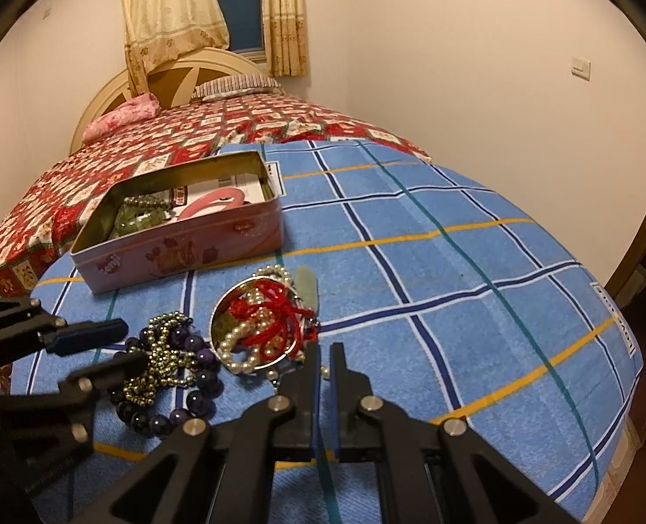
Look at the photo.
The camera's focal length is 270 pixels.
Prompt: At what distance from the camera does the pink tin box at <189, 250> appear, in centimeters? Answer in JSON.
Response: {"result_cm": 20}

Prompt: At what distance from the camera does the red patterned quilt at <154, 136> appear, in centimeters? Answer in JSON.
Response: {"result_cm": 75}

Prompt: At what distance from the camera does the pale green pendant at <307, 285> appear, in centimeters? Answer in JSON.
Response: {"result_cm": 19}

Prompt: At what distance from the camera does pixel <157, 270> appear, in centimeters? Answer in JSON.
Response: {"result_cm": 20}

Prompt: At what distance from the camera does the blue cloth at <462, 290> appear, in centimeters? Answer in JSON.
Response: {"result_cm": 18}

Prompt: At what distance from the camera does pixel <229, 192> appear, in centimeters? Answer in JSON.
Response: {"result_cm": 28}

